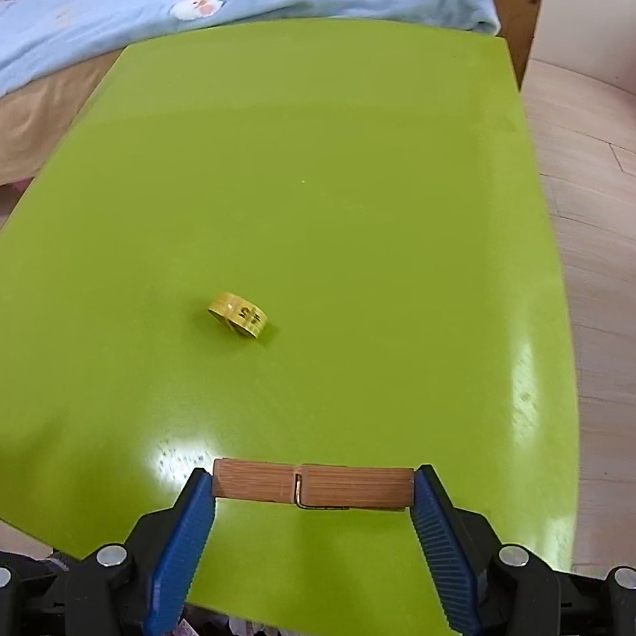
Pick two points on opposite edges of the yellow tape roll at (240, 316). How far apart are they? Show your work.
Real size ≈ 2.8 cm
Opposite edges: (216, 298), (263, 329)
Size in the image = sqrt((263 - 216)^2 + (329 - 298)^2) = 56 px
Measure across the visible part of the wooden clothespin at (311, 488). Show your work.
Real size ≈ 1.3 cm
Opposite edges: (311, 508), (313, 465)
Size in the image = sqrt((313 - 311)^2 + (508 - 465)^2) = 43 px
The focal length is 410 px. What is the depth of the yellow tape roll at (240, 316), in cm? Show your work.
Distance = focal length * real size / size in the image = 410 * 2.8 / 56 = 20.5 cm
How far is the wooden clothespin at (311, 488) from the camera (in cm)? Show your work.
Distance = focal length * real size / size in the image = 410 * 1.3 / 43 = 12.4 cm
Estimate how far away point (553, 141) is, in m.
0.79
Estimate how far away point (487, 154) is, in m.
0.25
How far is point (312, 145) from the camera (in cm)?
26.3
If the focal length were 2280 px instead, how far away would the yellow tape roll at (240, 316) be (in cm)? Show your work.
Distance = focal length * real size / size in the image = 2280 * 2.8 / 56 = 114.0 cm
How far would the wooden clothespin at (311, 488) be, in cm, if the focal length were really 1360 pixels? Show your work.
Distance = focal length * real size / size in the image = 1360 * 1.3 / 43 = 41.1 cm
